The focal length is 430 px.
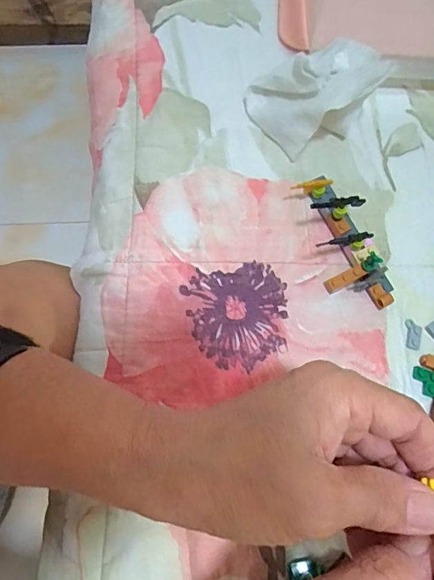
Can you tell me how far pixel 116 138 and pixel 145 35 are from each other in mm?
98

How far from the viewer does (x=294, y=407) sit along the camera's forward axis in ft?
0.555

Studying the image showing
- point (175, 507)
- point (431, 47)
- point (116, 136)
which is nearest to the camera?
point (175, 507)

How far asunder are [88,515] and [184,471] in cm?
13.4

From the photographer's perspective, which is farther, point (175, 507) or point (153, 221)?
point (153, 221)

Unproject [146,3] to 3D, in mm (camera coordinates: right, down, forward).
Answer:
(-58, -235, 357)

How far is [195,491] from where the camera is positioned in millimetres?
152

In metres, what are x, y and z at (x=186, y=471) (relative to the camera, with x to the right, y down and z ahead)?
(-0.011, 0.064, 0.154)

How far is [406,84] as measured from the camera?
0.344 metres

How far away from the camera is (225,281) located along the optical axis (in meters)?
0.288

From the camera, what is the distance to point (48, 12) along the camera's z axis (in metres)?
0.836

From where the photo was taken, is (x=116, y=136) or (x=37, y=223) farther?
(x=37, y=223)

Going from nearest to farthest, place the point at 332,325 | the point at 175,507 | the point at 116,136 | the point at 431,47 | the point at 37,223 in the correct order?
1. the point at 175,507
2. the point at 332,325
3. the point at 116,136
4. the point at 431,47
5. the point at 37,223

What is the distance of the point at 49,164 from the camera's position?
84.2 centimetres

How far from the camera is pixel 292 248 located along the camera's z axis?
0.982 feet

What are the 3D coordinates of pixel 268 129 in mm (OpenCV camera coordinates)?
(38, -117, 319)

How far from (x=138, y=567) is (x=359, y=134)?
12.65 inches

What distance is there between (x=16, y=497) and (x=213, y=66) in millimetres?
676

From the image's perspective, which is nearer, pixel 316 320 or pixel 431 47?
pixel 316 320

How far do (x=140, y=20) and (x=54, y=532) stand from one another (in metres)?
0.378

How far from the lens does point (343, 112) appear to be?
307mm

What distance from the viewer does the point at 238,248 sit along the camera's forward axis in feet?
0.969

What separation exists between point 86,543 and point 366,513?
0.546 ft
